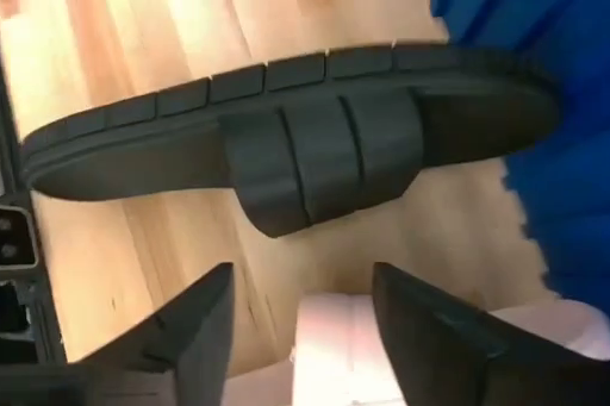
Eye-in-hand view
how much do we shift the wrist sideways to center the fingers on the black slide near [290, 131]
left by 0.5 centimeters
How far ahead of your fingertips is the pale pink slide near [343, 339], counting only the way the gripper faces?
3.4 centimeters
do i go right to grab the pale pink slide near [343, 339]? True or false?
true
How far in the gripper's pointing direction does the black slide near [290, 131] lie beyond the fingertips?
6.3 centimeters
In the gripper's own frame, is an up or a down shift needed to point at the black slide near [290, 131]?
up
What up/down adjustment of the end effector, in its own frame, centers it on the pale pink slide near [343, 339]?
down by 4.8 centimeters
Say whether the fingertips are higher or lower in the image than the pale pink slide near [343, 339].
higher
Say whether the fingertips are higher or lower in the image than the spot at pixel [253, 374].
higher
